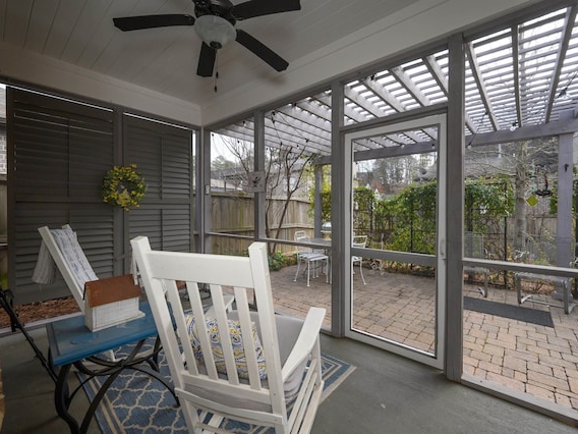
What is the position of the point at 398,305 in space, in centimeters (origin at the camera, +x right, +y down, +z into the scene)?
(112, 90, 278)

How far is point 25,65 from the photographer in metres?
2.98

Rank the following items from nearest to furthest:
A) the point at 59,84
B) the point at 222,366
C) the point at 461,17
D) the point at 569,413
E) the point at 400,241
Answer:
1. the point at 222,366
2. the point at 569,413
3. the point at 461,17
4. the point at 400,241
5. the point at 59,84

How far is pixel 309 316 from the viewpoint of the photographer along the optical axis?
1452 millimetres

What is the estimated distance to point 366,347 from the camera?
2544 millimetres

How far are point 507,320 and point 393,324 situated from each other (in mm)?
1023

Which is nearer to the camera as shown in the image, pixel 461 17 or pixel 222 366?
pixel 222 366

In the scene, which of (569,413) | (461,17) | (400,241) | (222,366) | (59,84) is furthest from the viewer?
(59,84)

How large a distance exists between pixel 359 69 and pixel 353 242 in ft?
5.44

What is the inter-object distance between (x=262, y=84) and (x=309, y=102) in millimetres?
703

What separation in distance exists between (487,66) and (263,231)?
284cm

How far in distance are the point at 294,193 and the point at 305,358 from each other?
2494 millimetres

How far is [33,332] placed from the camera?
297 centimetres

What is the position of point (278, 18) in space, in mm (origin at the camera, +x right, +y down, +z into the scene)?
(-87, -1710, 2398)

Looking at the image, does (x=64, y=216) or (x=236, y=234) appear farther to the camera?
(x=236, y=234)

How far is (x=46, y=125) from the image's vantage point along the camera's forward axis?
3.12 m

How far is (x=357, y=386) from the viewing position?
1.99 m

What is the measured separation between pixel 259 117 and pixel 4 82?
261 cm

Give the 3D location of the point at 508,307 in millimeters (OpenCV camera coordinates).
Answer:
(2010, 825, 2462)

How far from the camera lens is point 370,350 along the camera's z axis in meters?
2.49

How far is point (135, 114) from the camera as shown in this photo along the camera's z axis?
149 inches

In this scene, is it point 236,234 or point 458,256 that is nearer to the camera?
point 458,256

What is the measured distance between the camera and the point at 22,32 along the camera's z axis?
269 cm
